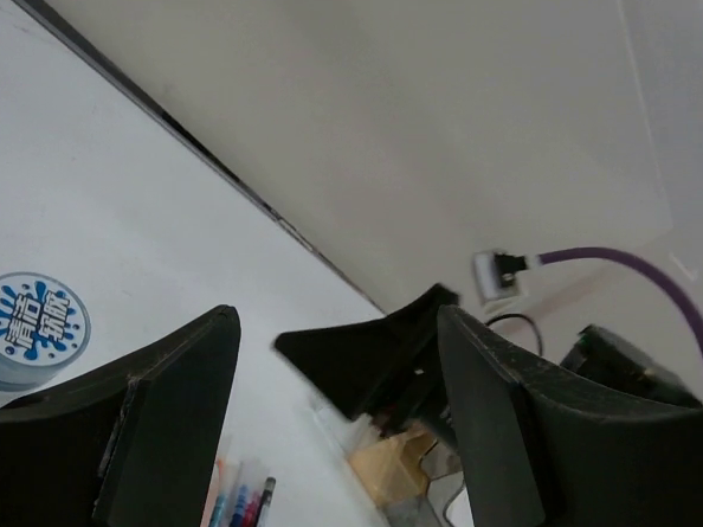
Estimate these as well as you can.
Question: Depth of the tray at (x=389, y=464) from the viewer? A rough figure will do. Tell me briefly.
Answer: Measured from the camera, the tray at (x=389, y=464) is 54 cm away.

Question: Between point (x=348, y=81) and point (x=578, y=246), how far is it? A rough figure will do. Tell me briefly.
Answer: The segment joining point (x=578, y=246) and point (x=348, y=81) has a length of 56 cm.

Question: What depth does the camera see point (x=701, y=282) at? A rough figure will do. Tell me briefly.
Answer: Along the camera's viewing axis, point (x=701, y=282) is 83 cm out.

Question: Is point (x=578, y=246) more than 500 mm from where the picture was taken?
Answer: yes

